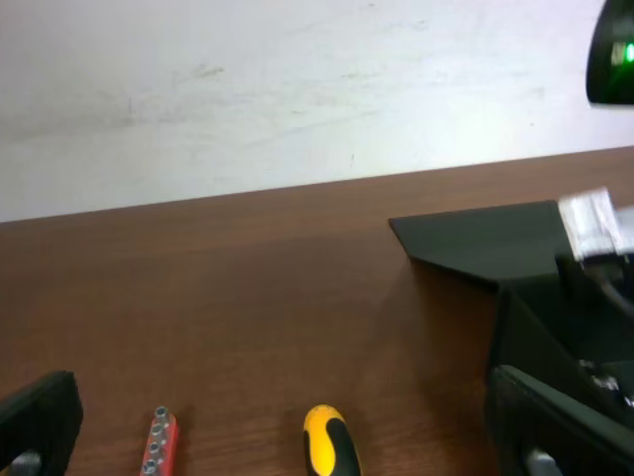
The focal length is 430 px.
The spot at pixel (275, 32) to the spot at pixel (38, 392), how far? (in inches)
21.3 inches
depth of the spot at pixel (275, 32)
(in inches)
21.1 inches
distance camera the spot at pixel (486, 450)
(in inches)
10.5 inches
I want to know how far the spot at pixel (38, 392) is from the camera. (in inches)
3.0 inches
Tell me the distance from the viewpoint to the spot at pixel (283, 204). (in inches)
23.3 inches
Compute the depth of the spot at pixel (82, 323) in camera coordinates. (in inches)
15.3 inches
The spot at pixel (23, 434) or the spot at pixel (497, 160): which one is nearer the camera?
The spot at pixel (23, 434)
